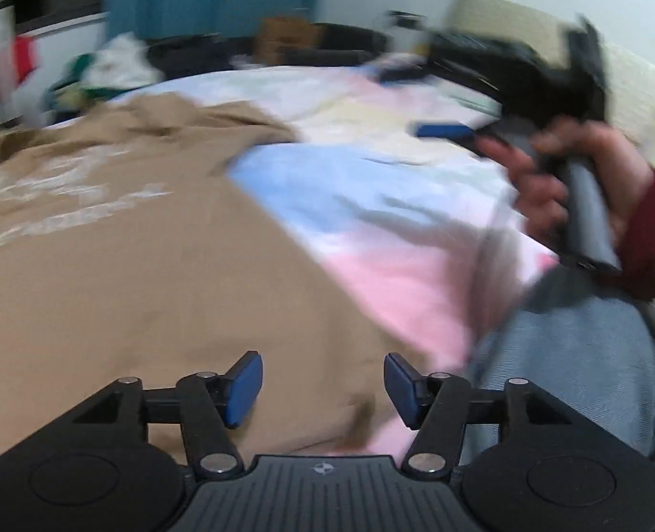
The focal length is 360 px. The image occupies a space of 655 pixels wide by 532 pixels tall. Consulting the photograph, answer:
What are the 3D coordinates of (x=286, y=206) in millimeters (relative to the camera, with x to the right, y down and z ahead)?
(-42, -61, 364)

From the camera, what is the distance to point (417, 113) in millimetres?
745

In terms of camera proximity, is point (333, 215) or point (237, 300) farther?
point (333, 215)

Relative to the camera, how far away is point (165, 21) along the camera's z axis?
1336 mm

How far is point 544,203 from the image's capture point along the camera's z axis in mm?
208

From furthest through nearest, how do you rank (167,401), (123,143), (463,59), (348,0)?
(348,0) > (123,143) > (463,59) > (167,401)

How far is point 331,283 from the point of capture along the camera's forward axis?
266 millimetres

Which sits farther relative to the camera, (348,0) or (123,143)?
(348,0)

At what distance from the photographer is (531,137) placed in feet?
0.732

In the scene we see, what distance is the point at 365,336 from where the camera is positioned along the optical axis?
0.229 metres

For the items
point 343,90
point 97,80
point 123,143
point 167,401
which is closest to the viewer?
point 167,401

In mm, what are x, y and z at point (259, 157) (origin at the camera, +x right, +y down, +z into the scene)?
(-88, -142, 445)

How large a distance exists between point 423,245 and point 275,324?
0.178 m

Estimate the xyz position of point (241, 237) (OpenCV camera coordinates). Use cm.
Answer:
(-7.3, -2.4, 29.6)

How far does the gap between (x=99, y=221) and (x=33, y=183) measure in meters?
0.174

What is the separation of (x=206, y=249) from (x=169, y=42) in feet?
4.408

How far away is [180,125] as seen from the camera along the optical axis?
0.448 meters

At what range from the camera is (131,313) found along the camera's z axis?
0.220 m

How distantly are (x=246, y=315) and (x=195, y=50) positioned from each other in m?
1.372

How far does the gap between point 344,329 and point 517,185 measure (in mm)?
162

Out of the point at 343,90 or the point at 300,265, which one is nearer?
the point at 300,265

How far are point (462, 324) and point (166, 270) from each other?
0.236 m

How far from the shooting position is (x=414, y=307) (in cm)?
27.6
